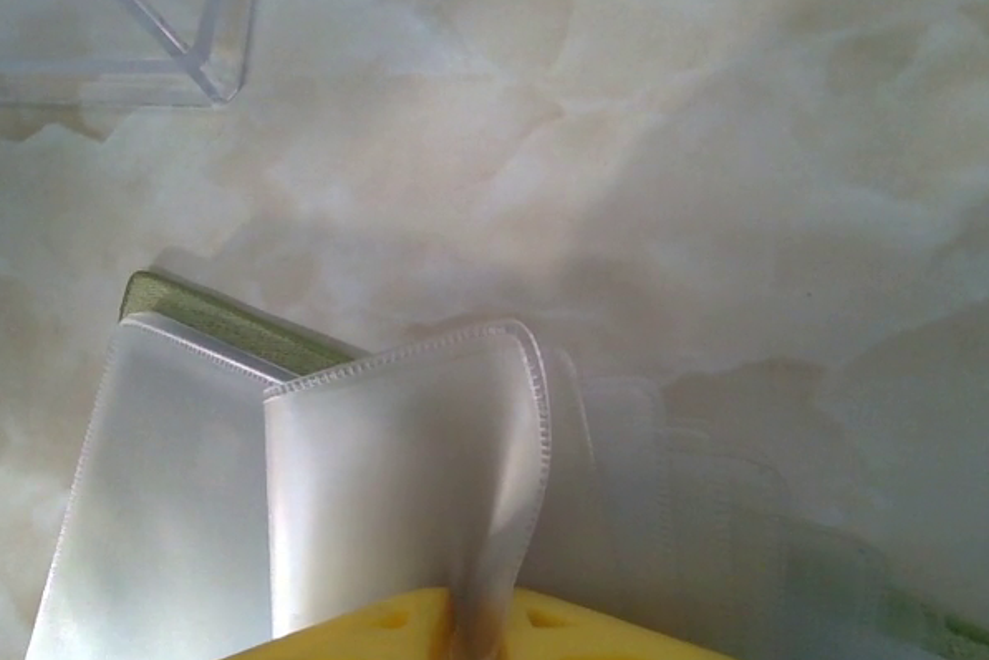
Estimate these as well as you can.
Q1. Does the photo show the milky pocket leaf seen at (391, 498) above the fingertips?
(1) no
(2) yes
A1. (2)

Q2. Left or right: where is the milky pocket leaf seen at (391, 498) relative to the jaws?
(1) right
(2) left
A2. (2)

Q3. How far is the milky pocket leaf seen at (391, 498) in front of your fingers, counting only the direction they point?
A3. 1.4 centimeters

